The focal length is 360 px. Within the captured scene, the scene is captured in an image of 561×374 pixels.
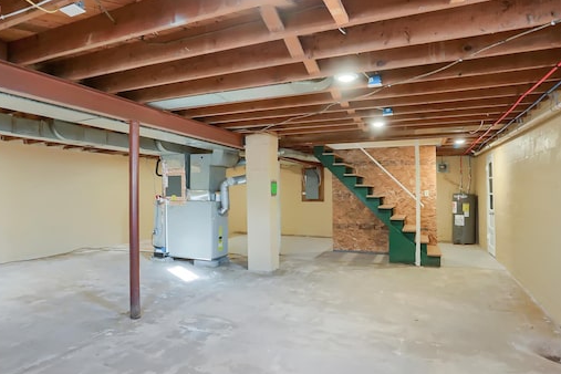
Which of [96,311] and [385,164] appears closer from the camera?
[96,311]

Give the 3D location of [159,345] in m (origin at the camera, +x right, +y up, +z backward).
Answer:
(-0.98, -1.29, -2.86)

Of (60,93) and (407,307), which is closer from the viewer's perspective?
(60,93)

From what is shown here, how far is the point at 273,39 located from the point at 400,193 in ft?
18.4

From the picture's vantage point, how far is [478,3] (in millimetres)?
2199

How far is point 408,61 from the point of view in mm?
2700

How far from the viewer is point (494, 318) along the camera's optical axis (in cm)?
357

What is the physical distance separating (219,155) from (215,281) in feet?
7.05

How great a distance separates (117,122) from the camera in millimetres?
3771

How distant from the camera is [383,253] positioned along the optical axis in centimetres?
717

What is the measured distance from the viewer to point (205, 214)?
6026 millimetres

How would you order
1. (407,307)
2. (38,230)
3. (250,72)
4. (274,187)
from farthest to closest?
1. (38,230)
2. (274,187)
3. (407,307)
4. (250,72)

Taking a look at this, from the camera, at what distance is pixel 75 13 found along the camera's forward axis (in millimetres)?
2084

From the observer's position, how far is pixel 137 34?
222 centimetres

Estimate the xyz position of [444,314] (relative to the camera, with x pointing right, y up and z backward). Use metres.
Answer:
(1.63, -1.28, -3.64)

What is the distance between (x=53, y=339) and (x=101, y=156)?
236 inches

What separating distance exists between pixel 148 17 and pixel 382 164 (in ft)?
19.5

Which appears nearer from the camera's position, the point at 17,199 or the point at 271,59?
the point at 271,59

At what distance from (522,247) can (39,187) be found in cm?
810

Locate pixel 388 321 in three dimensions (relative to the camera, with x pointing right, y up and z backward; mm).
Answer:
(1023, -1277, -3436)

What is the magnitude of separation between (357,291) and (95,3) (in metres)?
3.90

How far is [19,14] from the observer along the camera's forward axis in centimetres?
204

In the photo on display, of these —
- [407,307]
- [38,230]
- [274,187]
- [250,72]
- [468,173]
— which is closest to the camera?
[250,72]
